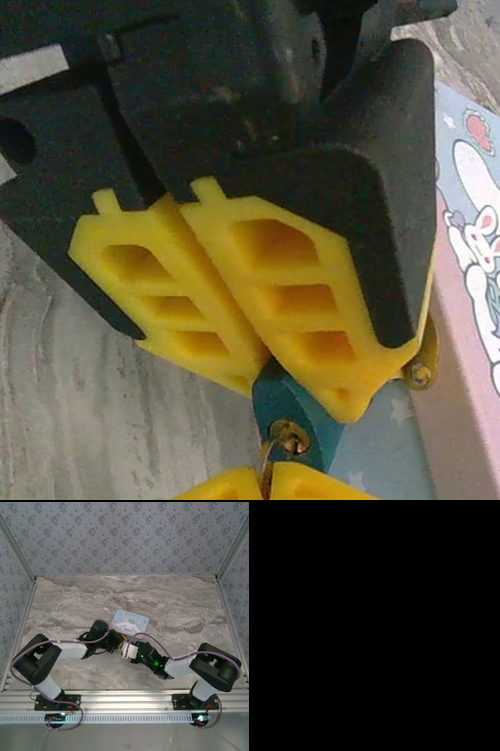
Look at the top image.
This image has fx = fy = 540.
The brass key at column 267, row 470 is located 0.7 cm from the end effector's fingertips.
